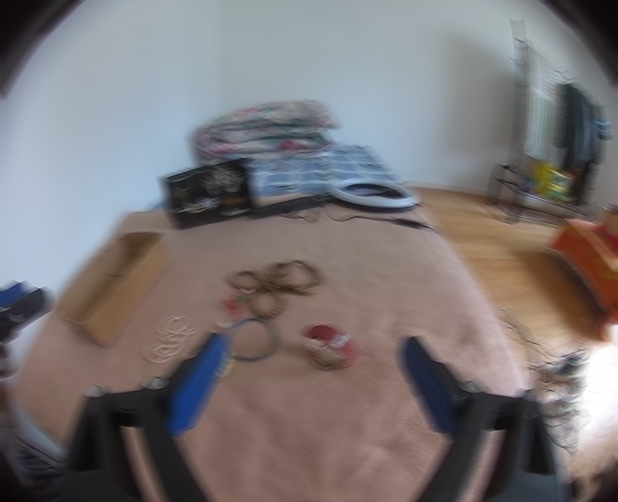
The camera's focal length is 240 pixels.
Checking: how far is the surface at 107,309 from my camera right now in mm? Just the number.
272
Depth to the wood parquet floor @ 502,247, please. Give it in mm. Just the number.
1009
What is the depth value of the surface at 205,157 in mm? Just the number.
1228
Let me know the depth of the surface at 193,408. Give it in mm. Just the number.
70
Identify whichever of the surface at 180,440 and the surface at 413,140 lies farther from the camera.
surface at 413,140
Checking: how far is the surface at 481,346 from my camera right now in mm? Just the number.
260
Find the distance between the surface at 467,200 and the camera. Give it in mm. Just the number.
1504
